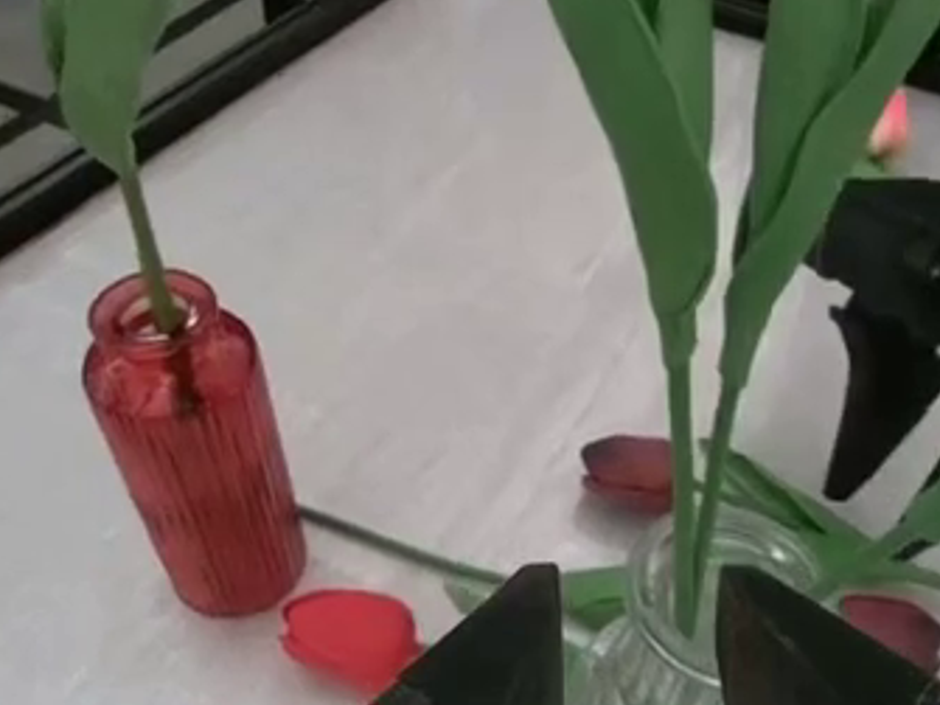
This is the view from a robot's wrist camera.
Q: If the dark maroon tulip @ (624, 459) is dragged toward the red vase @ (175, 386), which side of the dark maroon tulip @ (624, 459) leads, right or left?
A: Left
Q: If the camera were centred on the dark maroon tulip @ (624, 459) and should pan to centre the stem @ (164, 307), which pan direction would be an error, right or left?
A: Right
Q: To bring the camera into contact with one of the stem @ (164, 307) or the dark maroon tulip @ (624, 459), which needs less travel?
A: The stem
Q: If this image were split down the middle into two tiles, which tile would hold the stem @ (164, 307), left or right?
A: Left
